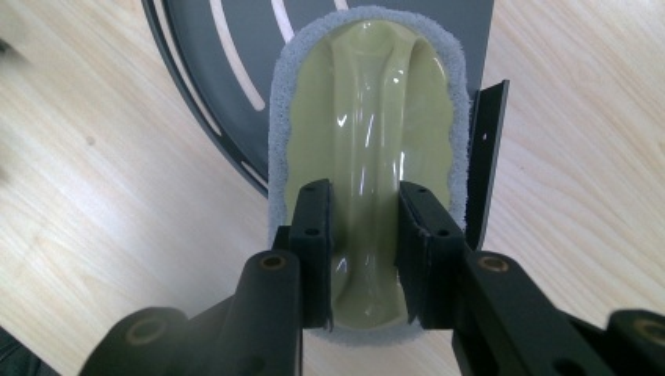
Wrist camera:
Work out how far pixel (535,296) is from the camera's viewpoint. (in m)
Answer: The camera is 0.061 m from pixel (535,296).
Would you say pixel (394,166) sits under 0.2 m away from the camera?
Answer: yes
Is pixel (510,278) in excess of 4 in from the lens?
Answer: no
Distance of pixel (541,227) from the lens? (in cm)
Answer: Somewhere near 24.6 cm.
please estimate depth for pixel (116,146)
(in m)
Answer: 0.236 m.
